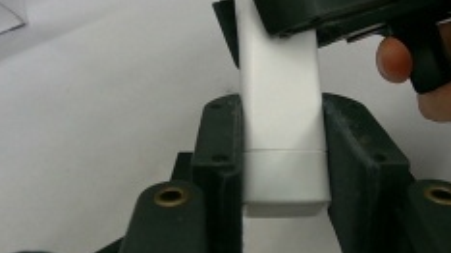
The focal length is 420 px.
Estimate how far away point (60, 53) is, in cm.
26.4
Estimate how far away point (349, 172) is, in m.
0.07
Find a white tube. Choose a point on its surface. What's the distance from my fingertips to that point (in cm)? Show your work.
Where the fingertips would meet: at (282, 128), depth: about 11.4 cm
White tube: at (284, 136), depth: about 8.7 cm
Forward = object depth - fingertip depth = 8.7 - 11.4 = -2.7 cm
Right of the fingertips: about -0.2 cm
Down from the fingertips: about 0.0 cm
Distance = sqrt(forward^2 + right^2 + down^2) = sqrt((-2.7)^2 + (-0.2)^2 + 0.0^2) = 2.7 cm
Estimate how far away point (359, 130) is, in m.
0.08
